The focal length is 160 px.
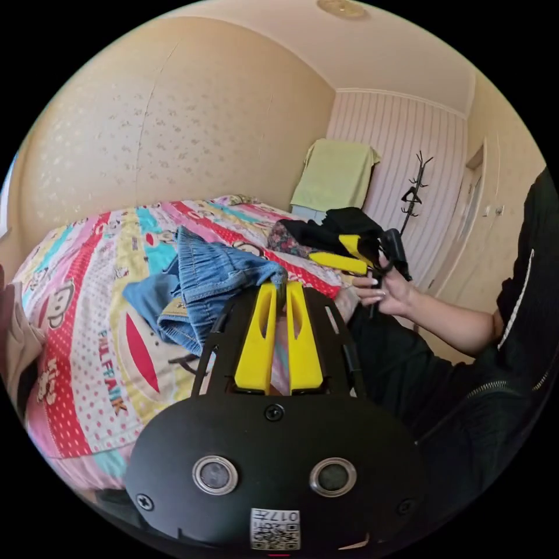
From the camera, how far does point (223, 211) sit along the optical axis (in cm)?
127.0

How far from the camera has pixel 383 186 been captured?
1.906 meters

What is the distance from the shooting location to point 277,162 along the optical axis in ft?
6.101

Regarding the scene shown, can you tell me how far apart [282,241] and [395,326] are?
0.572 meters

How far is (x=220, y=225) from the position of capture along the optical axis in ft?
3.003

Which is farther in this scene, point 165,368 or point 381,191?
point 381,191

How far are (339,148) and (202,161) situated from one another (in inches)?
73.54

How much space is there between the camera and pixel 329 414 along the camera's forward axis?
0.146 feet

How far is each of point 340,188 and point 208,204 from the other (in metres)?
1.698

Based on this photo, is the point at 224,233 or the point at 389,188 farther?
the point at 389,188

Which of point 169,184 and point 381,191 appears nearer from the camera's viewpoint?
point 169,184

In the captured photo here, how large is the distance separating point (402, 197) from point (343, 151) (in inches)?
41.85

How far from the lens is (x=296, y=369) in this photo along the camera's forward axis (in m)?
0.067

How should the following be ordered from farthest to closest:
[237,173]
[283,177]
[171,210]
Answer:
1. [283,177]
2. [237,173]
3. [171,210]

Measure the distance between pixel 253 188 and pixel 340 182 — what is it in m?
1.177

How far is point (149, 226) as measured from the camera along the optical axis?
70.2cm

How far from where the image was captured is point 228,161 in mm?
1446

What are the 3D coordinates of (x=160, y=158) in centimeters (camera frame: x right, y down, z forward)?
(-108.7, -113.9, 97.0)

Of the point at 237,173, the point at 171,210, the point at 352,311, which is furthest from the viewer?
the point at 237,173

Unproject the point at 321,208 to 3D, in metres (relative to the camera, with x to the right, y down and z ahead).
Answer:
(0.577, -1.073, 2.137)

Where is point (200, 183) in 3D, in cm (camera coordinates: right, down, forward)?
(-82.6, -103.5, 139.1)

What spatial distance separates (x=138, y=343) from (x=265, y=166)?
7.353 ft

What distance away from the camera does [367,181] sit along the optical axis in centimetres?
184.9
